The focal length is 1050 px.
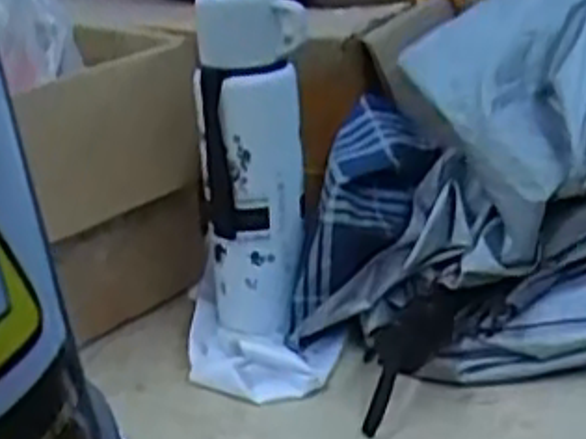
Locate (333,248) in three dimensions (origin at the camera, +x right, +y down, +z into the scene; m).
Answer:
(0.029, 0.020, 0.743)

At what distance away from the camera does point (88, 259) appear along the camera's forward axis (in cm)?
79.8

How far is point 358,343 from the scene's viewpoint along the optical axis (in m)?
0.764

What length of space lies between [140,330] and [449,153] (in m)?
0.270

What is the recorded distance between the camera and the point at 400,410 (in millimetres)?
694

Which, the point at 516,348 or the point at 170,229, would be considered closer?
the point at 516,348

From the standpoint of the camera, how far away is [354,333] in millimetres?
766

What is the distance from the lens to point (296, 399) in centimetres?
72.0

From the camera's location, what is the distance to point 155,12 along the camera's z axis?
0.968 metres

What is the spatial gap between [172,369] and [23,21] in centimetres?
26.5

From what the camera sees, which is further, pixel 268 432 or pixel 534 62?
pixel 534 62

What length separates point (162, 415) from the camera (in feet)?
2.288

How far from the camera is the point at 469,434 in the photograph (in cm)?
66.2

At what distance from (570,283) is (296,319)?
19.7 centimetres

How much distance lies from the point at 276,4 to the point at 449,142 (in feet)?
0.566

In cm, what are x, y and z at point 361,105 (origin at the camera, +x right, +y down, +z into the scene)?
(5.1, -8.4, 77.6)

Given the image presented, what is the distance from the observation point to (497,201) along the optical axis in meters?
0.738

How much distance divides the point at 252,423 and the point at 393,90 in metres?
0.266

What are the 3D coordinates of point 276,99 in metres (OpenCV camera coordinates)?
(-0.012, -0.085, 0.751)

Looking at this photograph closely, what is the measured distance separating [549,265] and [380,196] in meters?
0.131

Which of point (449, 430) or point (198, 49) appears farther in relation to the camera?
point (198, 49)
